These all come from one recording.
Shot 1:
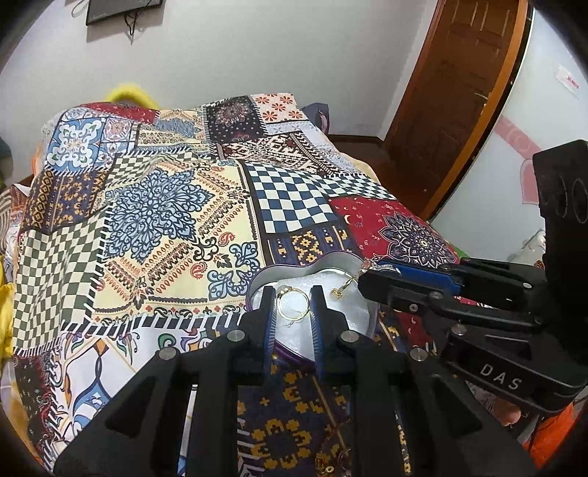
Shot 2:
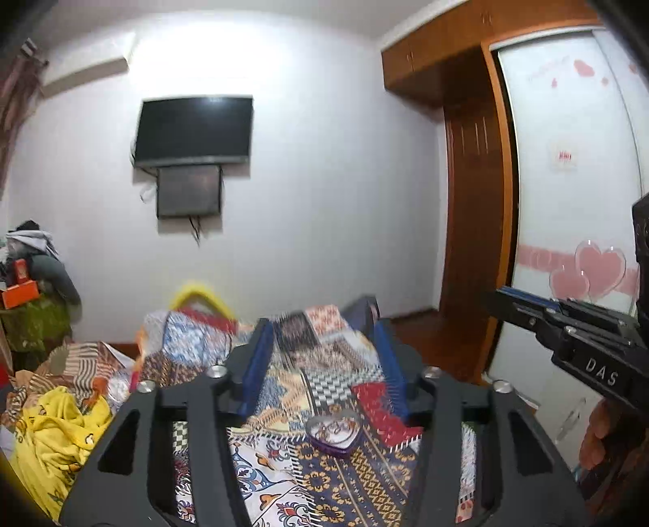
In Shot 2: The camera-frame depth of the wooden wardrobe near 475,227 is 178.1 centimeters.
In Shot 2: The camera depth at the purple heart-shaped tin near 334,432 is 36.7 centimeters.
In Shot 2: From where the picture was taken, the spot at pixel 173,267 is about 133.2 centimeters away.
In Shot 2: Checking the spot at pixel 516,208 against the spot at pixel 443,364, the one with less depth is the spot at pixel 516,208.
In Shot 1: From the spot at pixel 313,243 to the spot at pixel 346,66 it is 163.0 centimeters.
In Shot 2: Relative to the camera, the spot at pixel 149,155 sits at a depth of 108.7 centimeters.
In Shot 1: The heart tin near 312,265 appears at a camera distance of 17.8 centimeters.
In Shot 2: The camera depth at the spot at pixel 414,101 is 185.0 centimeters.
